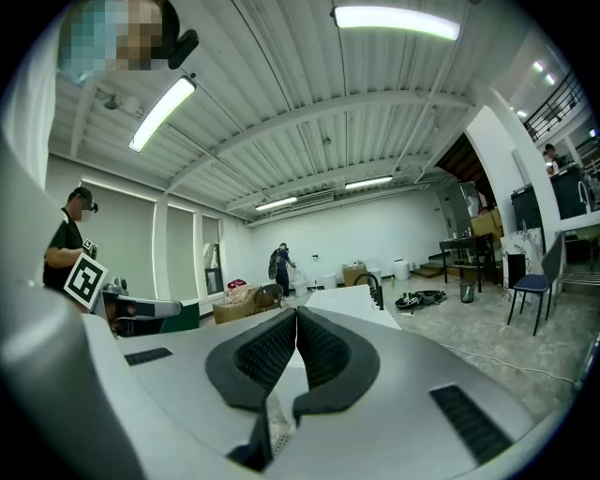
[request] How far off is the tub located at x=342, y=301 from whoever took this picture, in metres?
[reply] 1.379 m.
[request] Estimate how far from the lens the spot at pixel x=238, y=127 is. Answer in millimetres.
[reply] 1593 mm.
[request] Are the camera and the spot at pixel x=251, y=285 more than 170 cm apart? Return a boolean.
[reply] True
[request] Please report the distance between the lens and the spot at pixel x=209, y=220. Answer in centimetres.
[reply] 361.9 cm.
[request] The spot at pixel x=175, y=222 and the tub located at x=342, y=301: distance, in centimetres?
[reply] 355.8 cm.
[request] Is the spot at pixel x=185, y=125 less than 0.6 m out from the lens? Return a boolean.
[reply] False
